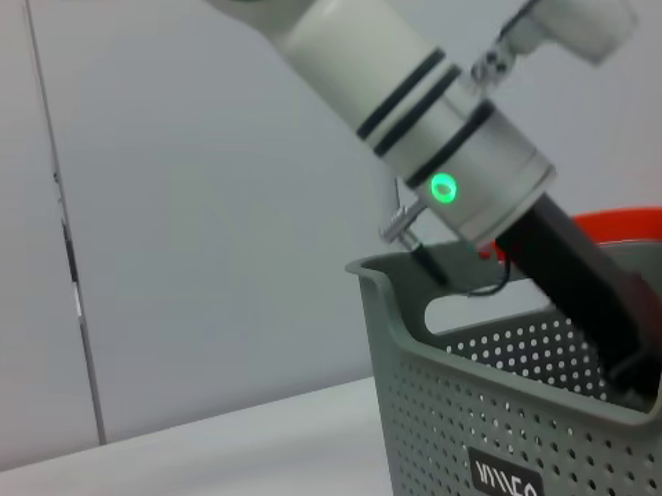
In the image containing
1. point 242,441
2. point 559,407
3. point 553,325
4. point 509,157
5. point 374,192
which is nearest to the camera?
point 559,407

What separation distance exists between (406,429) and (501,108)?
0.391m

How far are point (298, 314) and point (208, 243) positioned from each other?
0.133 metres

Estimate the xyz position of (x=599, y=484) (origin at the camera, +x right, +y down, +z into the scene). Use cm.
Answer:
(10.9, 9.6, 34.8)

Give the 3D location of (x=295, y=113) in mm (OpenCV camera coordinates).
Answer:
(-39, -151, 931)

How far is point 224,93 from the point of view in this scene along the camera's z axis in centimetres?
90.4

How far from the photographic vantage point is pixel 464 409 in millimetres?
428

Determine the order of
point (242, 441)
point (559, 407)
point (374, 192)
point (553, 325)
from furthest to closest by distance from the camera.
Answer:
point (374, 192) > point (242, 441) > point (553, 325) > point (559, 407)

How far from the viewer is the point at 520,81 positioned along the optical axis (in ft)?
2.495

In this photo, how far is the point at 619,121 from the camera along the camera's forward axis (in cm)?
66.7

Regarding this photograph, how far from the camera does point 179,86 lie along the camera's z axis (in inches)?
34.97

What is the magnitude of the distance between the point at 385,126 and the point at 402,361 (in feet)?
0.446

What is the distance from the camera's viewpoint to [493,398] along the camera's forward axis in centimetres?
40.2

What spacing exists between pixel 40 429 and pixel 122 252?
20.1 cm

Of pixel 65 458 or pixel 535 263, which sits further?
pixel 65 458

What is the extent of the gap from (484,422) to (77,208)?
581mm

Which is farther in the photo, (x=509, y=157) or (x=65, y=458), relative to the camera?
(x=65, y=458)

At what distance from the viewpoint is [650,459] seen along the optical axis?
0.324m

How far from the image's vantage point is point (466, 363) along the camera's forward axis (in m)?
0.420

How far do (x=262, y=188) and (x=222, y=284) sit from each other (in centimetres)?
11.6

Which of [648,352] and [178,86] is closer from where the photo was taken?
[648,352]

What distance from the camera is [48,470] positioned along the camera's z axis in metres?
0.802

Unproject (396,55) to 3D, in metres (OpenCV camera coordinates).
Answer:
(0.036, -0.105, 0.455)
